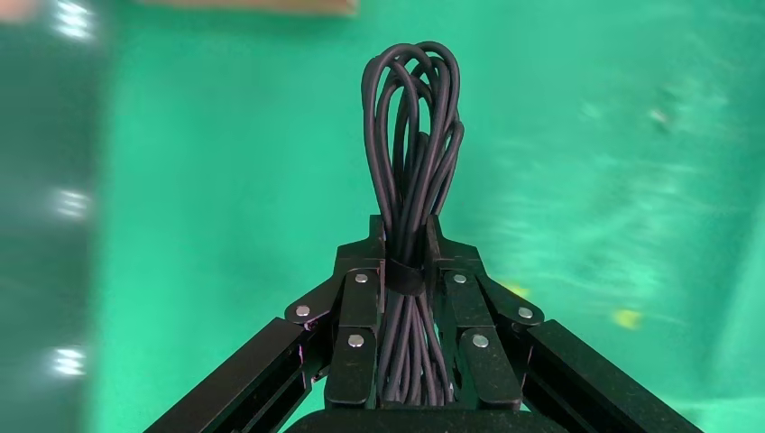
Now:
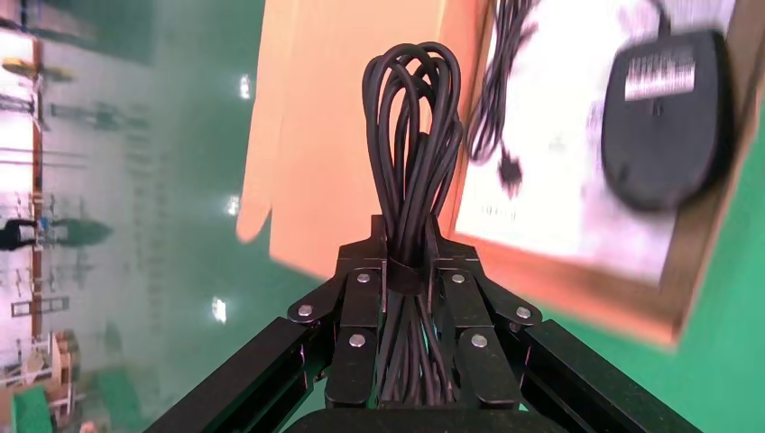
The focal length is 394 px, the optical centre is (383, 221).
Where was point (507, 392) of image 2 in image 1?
on the gripper
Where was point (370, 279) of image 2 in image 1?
on the gripper
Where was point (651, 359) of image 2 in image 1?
[366, 46]
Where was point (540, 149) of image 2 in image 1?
out of view
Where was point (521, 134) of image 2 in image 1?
out of view
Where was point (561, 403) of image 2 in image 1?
on the gripper
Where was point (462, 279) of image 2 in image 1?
on the gripper
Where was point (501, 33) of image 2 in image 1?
out of view
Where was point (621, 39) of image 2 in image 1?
out of view
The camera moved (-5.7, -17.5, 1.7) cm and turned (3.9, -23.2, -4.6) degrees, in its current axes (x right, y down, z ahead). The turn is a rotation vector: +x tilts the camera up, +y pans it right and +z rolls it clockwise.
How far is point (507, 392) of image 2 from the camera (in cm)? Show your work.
In image 1: it moves with the camera, so can't triangulate
Estimated depth ≈ 8.0 cm
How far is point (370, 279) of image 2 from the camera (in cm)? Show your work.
In image 1: it moves with the camera, so can't triangulate
Estimated depth ≈ 12.3 cm
